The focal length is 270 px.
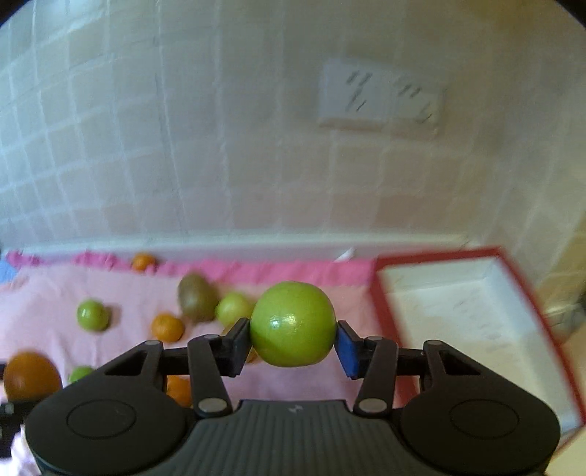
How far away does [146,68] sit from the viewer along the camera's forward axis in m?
0.252

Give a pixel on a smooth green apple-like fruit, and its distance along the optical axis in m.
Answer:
[293, 324], 0.120 m

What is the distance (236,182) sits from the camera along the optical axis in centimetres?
37.7

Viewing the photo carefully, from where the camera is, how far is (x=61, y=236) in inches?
16.02

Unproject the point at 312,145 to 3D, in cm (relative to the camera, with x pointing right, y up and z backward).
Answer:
(2.6, 15.4, -34.5)

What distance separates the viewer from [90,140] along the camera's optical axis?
30.1 centimetres

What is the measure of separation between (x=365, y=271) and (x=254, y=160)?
0.753 ft

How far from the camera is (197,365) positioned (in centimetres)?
7.5

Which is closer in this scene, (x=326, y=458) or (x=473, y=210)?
(x=326, y=458)

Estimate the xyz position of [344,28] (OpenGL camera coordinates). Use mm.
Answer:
(61, 280, -238)

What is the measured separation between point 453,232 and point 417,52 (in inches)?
12.80

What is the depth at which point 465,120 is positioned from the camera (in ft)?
1.025

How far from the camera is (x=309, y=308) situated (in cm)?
12.5

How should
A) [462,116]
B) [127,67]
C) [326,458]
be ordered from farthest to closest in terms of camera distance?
[462,116] > [127,67] > [326,458]

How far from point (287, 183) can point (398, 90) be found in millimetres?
204

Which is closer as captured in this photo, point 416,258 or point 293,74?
point 293,74

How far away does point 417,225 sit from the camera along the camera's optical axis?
0.440 meters

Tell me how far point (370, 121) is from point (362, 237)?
192mm
